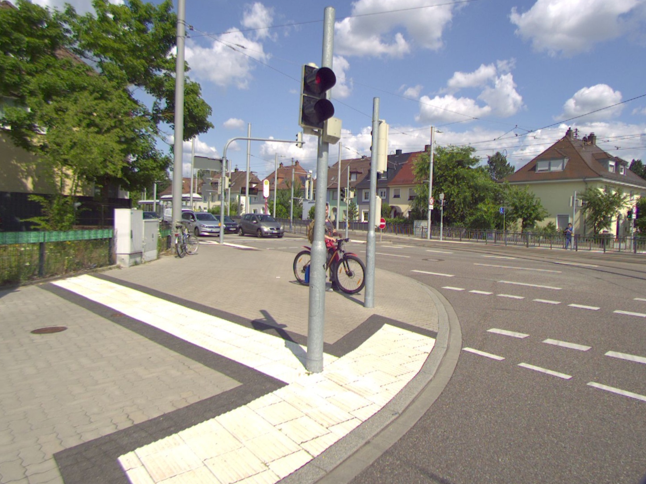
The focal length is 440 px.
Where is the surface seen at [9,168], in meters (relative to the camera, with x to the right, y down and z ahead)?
(-12.35, -2.79, 17.45)

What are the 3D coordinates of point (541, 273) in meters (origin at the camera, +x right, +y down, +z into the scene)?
(6.21, 0.86, 12.56)

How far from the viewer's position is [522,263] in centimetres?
1552

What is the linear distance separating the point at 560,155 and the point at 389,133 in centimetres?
4309

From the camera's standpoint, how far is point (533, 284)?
34.3 ft

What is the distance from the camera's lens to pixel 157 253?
1289cm

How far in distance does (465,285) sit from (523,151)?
17.1 meters

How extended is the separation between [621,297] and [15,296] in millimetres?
10965

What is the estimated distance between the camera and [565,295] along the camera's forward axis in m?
9.14

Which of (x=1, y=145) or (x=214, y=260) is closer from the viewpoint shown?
(x=214, y=260)

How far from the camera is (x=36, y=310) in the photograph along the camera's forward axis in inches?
242

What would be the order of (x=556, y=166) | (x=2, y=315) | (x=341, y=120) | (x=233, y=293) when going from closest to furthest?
(x=341, y=120)
(x=2, y=315)
(x=233, y=293)
(x=556, y=166)

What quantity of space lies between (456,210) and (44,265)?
4408cm

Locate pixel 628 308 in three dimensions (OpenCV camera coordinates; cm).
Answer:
(533, 112, 773)

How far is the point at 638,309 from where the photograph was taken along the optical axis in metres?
7.75

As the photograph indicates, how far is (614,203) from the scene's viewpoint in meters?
37.4

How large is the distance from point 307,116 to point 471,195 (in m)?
44.6

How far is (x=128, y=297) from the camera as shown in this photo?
7.19m

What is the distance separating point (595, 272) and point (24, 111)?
16703 millimetres

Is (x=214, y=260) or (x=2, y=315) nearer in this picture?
(x=2, y=315)

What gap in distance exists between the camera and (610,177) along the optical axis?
1596 inches

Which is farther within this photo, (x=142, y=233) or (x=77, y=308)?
(x=142, y=233)

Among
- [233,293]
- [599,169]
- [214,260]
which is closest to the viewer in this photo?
[233,293]
